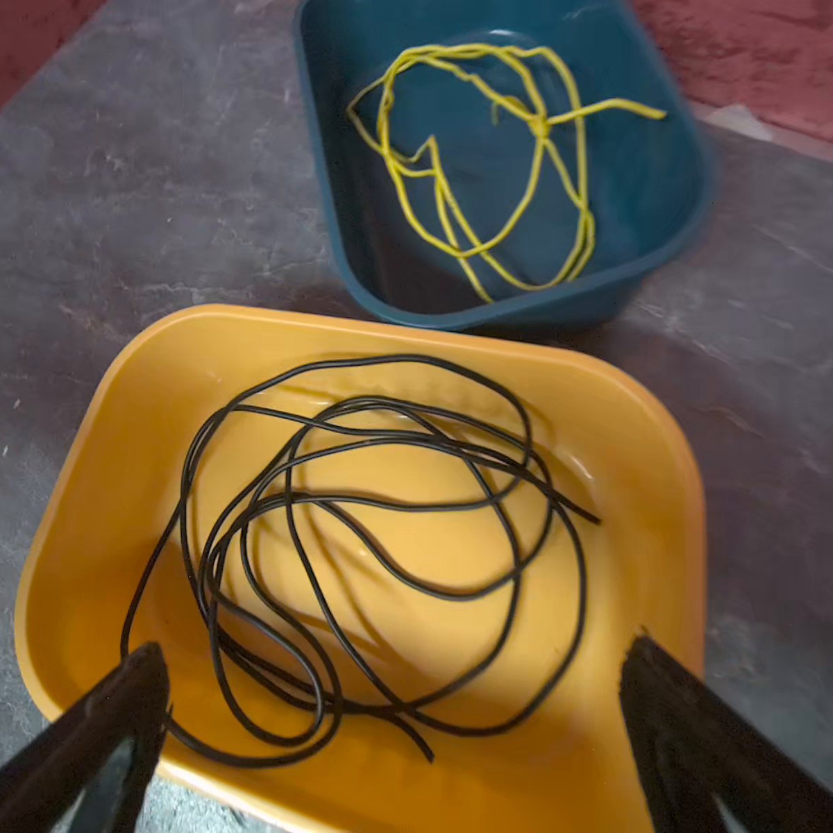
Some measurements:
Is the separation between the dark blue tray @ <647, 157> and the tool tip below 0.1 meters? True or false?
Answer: false
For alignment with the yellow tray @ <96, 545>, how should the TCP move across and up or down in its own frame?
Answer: left: 0.133 meters / down: 0.066 meters
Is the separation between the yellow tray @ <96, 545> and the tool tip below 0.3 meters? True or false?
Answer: true
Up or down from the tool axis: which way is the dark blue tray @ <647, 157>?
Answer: up
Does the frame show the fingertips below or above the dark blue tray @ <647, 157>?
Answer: below
